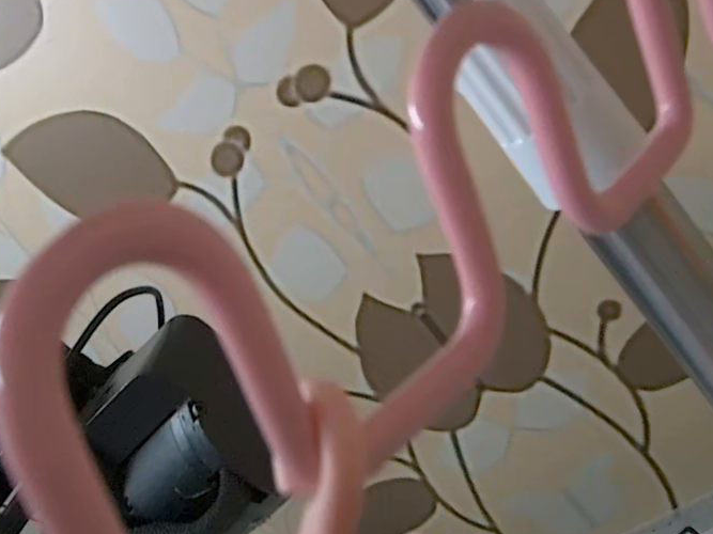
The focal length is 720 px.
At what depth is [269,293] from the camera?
2.026ft

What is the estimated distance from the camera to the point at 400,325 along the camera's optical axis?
61.6 cm

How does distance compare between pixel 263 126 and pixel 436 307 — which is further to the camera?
pixel 436 307

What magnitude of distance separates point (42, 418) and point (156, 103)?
517mm

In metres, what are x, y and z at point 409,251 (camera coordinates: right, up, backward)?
(0.039, 0.014, -0.587)

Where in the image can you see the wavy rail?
[436, 101]

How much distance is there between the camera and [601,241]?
0.183 meters

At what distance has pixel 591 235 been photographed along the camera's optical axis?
17.9 cm

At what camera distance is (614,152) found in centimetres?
17.4

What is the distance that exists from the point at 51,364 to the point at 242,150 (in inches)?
19.76

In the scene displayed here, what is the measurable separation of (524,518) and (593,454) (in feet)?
0.283

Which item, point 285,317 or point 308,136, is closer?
point 308,136

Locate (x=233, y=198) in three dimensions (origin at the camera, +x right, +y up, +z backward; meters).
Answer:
(-0.104, 0.055, -0.585)

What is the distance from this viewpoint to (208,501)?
252 millimetres

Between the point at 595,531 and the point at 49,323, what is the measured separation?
0.670 m

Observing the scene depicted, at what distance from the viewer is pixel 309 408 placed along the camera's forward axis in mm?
96

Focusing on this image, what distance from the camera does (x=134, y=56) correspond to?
54.5 cm
